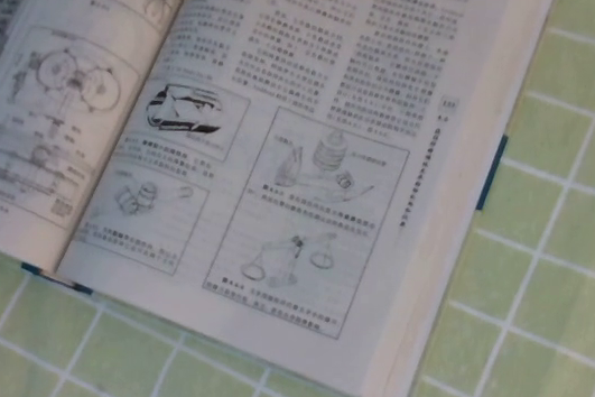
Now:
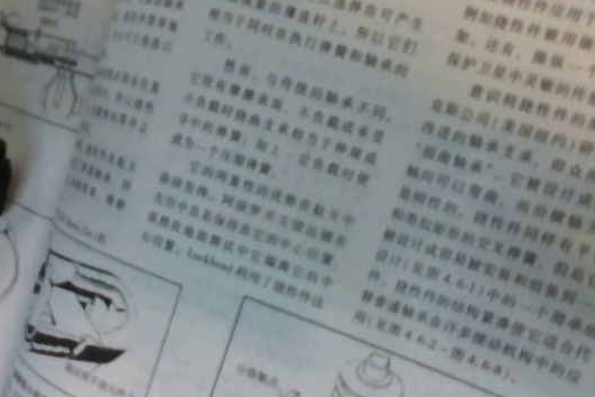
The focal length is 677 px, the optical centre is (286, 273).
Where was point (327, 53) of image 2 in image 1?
[319, 14]
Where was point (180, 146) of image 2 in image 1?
[253, 42]
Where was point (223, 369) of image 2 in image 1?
[266, 139]
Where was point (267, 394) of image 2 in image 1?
[287, 148]
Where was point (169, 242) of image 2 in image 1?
[245, 81]
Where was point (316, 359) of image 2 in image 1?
[310, 133]
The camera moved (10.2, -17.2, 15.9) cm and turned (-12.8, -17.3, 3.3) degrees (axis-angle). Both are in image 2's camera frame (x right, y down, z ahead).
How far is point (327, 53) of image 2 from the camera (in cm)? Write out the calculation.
Match in image 1: (319, 14)
Lens distortion: small
Corrected for the turn = (319, 14) rotated by (12.8, 17.3, -3.3) degrees = (530, -213)
Parallax in y = -213 − 53 = -266 px
Pixels from centre = -213 − 273 = -486 px
Depth = (focal length × move down − pixels from centre × move ahead) ÷ parallax = (677 × (-17.2) − (-486) × 15.9) ÷ (-266) = (-11644.4 − (-7727.4)) ÷ (-266) = -3917 ÷ (-266) = 14.7 cm
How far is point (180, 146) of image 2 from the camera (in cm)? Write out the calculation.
Match in image 1: (253, 42)
Lens distortion: small
Corrected for the turn = (253, 42) rotated by (12.8, 17.3, -3.3) degrees = (450, -159)
Parallax in y = -159 − 146 = -305 px
Pixels from centre = -159 − 273 = -432 px
Depth = (focal length × move down − pixels from centre × move ahead) ÷ parallax = (677 × (-17.2) − (-432) × 15.9) ÷ (-305) = (-11644.4 − (-6868.8)) ÷ (-305) = -4775.6 ÷ (-305) = 15.7 cm
